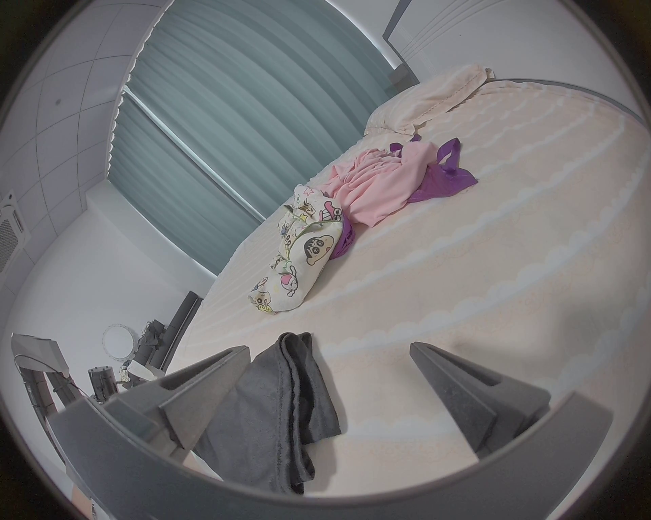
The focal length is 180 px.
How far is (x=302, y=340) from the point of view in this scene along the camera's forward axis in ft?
0.687

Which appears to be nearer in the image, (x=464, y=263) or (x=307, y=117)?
(x=464, y=263)

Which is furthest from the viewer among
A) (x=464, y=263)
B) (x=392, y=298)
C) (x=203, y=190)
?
(x=203, y=190)

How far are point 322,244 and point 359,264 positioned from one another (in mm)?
61

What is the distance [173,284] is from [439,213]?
310.1 cm

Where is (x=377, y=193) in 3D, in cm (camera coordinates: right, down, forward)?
(8.2, -10.6, 26.0)

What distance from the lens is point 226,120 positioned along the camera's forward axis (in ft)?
3.768

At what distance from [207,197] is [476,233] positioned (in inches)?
88.11

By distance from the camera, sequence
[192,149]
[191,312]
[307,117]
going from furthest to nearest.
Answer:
[191,312] > [192,149] > [307,117]

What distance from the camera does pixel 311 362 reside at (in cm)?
17.1

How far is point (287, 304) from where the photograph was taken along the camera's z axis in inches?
10.83

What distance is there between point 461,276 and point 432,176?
7.00 inches

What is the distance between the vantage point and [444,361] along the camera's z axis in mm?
61

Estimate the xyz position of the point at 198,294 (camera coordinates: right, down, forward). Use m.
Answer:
(-1.964, 0.530, 2.345)

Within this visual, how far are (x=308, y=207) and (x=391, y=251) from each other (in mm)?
168

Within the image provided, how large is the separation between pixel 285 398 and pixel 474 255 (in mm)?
220

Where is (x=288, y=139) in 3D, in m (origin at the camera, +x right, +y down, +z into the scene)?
(-0.307, -1.011, 1.278)

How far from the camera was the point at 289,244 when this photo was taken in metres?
0.277

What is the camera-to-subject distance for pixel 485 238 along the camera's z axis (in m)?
0.131

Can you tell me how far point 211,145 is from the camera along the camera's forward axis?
130.0 centimetres

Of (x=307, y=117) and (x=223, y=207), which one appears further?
(x=223, y=207)

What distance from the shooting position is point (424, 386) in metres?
0.100

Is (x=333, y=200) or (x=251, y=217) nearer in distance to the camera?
(x=333, y=200)
